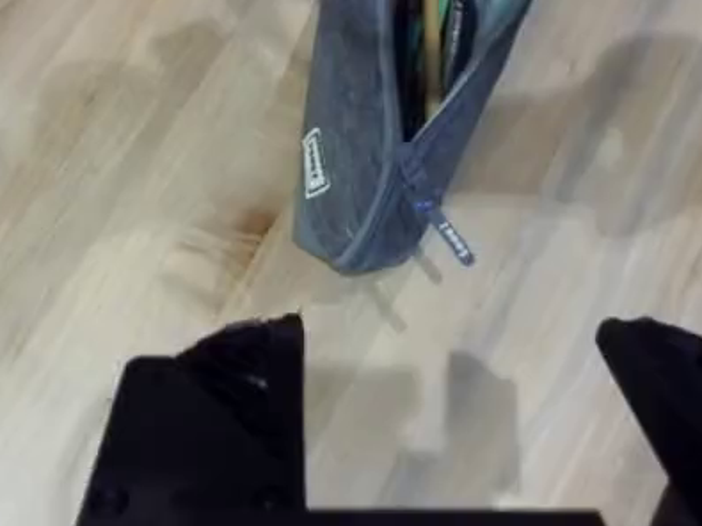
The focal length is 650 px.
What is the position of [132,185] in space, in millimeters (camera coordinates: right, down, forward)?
(-140, -49, 407)

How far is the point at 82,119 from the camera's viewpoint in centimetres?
41.3

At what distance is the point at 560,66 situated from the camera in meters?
0.46

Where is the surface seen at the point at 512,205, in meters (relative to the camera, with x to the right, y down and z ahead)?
(0.105, -0.037, 0.433)

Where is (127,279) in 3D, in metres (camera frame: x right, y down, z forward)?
(-0.139, 0.011, 0.394)

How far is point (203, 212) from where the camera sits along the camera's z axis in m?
0.41

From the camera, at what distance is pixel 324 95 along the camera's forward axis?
0.37 m

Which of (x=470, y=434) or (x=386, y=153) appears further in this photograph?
(x=470, y=434)

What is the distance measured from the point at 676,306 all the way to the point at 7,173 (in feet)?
1.43

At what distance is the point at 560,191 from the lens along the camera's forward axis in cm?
43.9

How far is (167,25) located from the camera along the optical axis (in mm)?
434

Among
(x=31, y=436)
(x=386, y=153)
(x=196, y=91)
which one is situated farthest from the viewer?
(x=196, y=91)

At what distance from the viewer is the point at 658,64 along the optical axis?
0.47 meters

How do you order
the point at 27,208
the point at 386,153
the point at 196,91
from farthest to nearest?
1. the point at 196,91
2. the point at 27,208
3. the point at 386,153

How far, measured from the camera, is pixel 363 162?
34.3 centimetres

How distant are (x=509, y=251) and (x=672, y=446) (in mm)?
262

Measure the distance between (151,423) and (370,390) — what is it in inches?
10.38

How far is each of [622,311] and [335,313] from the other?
0.602ft

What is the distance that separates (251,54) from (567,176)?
22.6cm

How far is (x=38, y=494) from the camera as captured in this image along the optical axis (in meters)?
0.36

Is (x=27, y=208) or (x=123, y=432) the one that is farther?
(x=27, y=208)

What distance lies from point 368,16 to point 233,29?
119mm

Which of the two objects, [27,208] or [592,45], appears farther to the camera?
[592,45]
